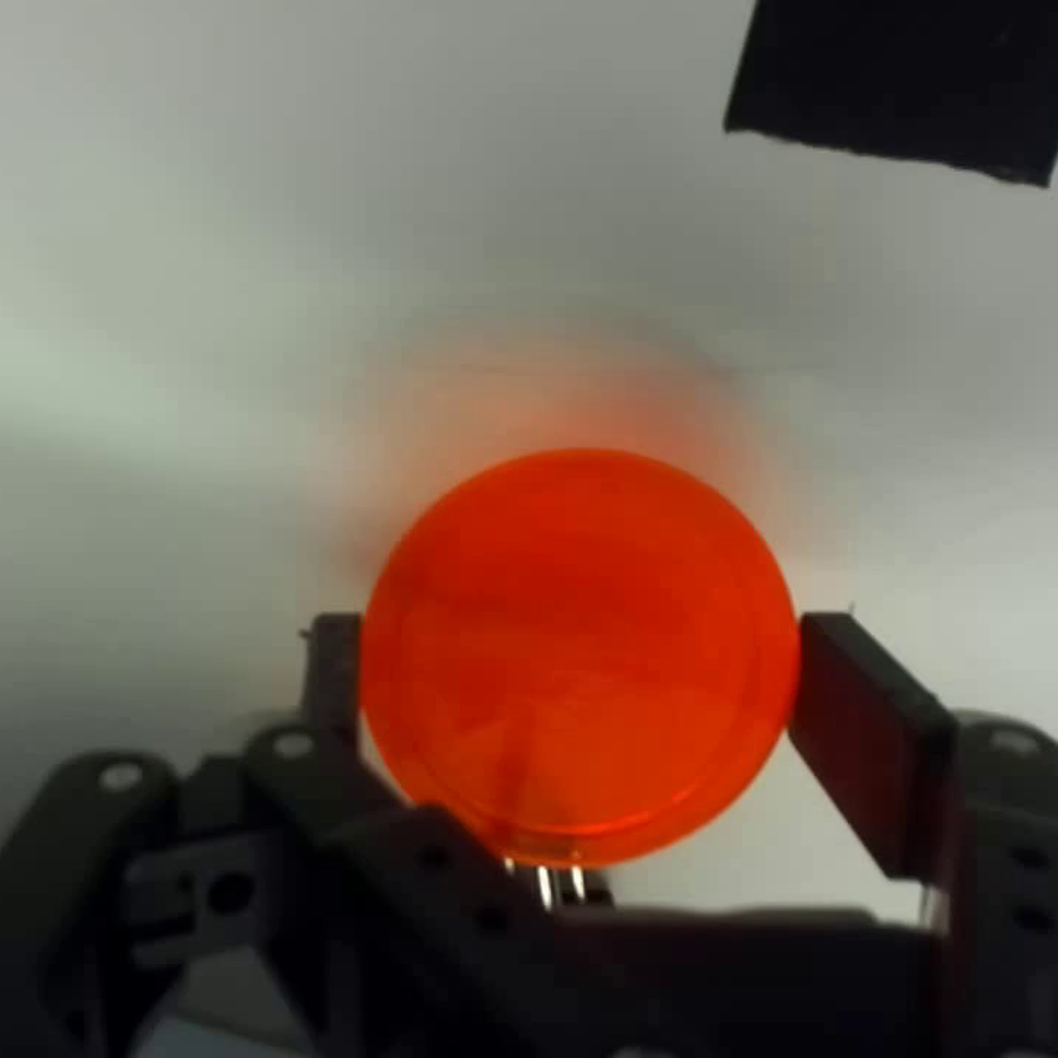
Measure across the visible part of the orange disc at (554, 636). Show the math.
Real size ≈ 6.3 cm
Endpoints: (409, 528), (750, 784)
Size in the image = √((750 − 409)² + (784 − 528)²) = 426 px
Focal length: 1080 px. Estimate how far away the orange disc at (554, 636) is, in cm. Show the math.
Distance from the camera = focal length × real size / size in the image = 1080 × 6.3 / 426 = 16.0 cm
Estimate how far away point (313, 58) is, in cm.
16.6
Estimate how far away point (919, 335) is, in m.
0.17
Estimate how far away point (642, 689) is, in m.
0.16
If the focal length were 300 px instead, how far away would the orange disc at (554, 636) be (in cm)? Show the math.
Distance from the camera = focal length × real size / size in the image = 300 × 6.3 / 426 = 4.4 cm
